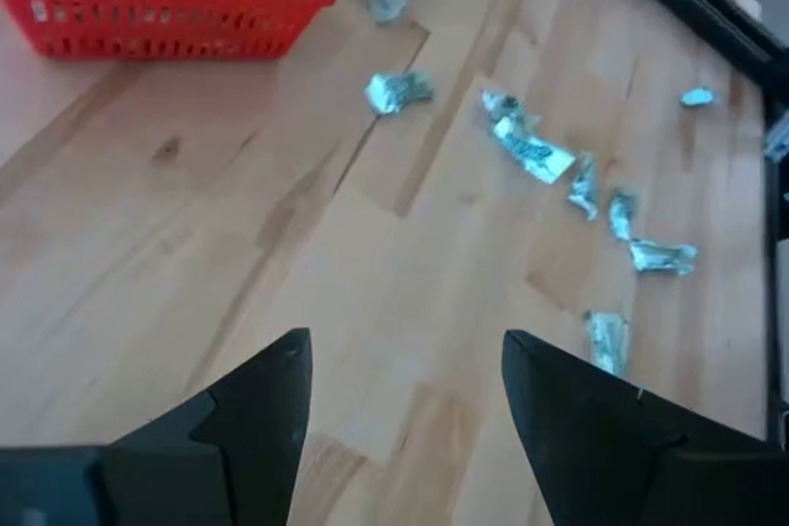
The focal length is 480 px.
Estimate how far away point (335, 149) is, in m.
0.279
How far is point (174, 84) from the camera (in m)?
0.252
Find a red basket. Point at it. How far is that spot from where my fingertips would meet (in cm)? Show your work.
Where the fingertips would meet: at (410, 350), depth: about 11.0 cm
Red basket: at (75, 28), depth: about 21.1 cm
Ahead = object depth - fingertip depth = 21.1 - 11.0 = 10.1 cm
Right of the fingertips: about -14.1 cm
Down from the fingertips: about -12.7 cm
Total distance = sqrt(ahead^2 + right^2 + down^2) = sqrt(10.1^2 + (-14.1)^2 + (-12.7)^2) = 21.5 cm
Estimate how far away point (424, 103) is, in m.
0.320
